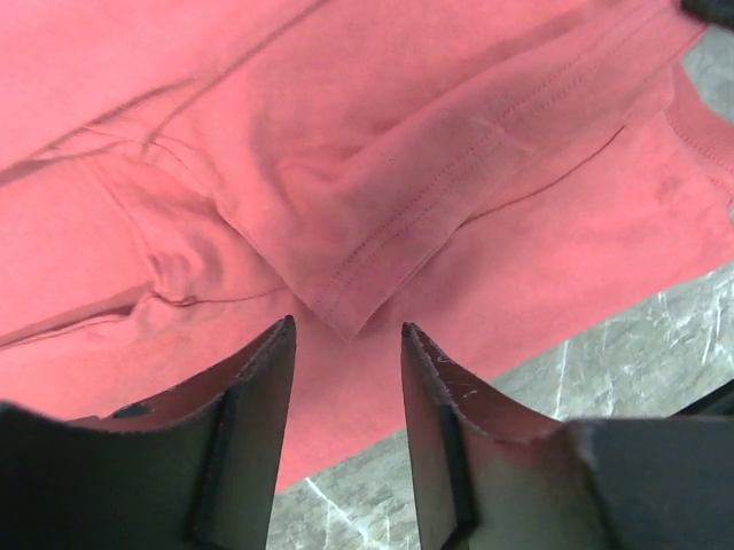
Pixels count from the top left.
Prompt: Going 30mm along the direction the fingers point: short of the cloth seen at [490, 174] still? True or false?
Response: true

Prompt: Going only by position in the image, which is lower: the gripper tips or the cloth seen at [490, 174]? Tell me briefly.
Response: The gripper tips are lower in the image.

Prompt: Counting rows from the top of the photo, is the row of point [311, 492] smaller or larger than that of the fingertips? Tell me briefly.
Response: The row number is larger for point [311, 492].

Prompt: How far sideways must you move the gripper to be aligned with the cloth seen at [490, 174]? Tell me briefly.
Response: To be in line with the cloth seen at [490, 174], the fingertips should slide 0.054m right.

